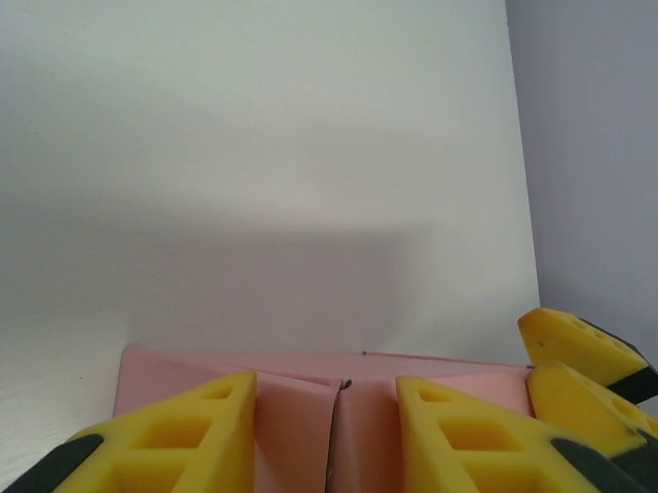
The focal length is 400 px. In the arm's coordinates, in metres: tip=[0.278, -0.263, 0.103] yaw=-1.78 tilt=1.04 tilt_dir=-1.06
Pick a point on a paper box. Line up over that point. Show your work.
Paper box: pixel (299, 412)
Spot straight below the gripper: (333, 395)
Gap right in the image ~ -0.012 m
Gap up in the image ~ -0.001 m
Image right, in the arm's axes = (cos(yaw), sin(yaw)) = (cos(-1.78), sin(-1.78)) = (-0.208, -0.978)
Image up, in the arm's axes = (-sin(yaw), cos(yaw)) = (0.978, -0.208)
Move = gap right * image right + gap up * image up = -0.012 * (-0.208, -0.978) + (-0.001) * (0.978, -0.208) = (0.002, 0.012) m
New position = tip + move = (0.278, -0.263) + (0.002, 0.012) = (0.280, -0.251) m
Distance to move = sqrt(0.002**2 + 0.012**2) = 0.012 m
Lined up to begin with (within 0.02 m)? 0.012 < 0.02, so yes
